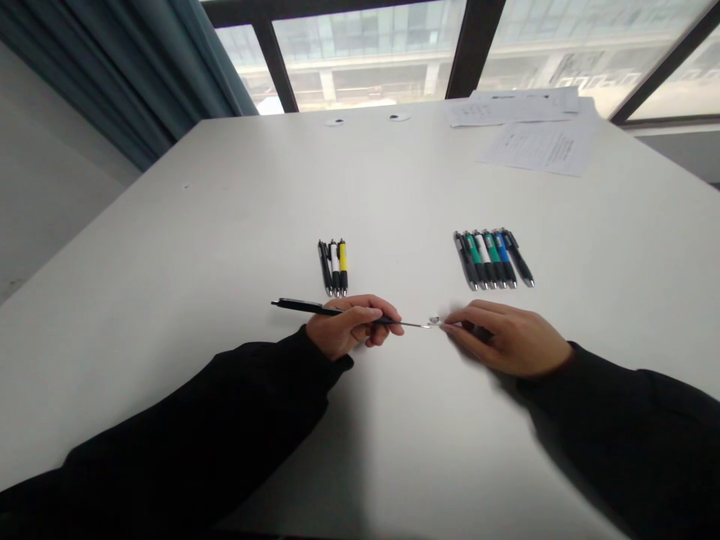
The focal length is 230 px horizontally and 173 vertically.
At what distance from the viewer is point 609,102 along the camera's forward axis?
1146mm

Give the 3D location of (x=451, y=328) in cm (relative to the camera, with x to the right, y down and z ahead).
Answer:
(11.2, 9.5, 29.0)

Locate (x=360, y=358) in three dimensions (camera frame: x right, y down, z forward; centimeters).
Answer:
(0.0, 14.4, 28.9)

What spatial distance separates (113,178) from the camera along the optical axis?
1.123m

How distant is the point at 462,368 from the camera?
275 mm

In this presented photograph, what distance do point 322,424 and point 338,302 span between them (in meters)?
0.154

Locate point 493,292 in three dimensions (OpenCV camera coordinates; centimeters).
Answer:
(18.7, 4.2, 33.3)

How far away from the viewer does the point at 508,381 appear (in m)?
0.257

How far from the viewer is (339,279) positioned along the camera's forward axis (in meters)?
0.353

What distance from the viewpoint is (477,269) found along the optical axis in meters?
0.349

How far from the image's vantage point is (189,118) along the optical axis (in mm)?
1007

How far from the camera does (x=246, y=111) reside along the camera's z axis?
98.5 centimetres

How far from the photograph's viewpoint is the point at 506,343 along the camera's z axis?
0.770 feet
